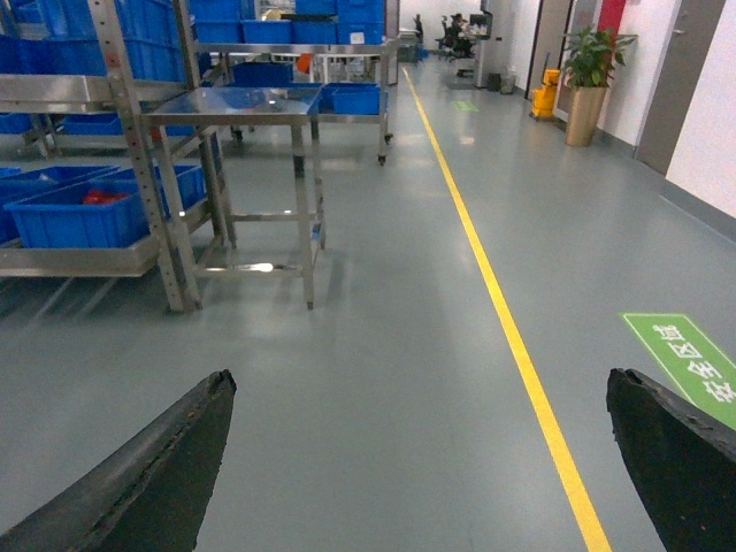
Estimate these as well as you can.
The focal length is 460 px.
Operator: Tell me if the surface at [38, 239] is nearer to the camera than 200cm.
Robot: Yes.
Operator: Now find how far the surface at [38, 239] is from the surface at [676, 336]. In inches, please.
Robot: 93in.
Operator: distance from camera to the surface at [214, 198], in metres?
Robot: 2.26m.
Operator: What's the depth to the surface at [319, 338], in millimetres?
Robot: 1752mm.
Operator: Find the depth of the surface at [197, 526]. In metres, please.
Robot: 0.09m.
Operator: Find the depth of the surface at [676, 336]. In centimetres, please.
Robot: 180cm.
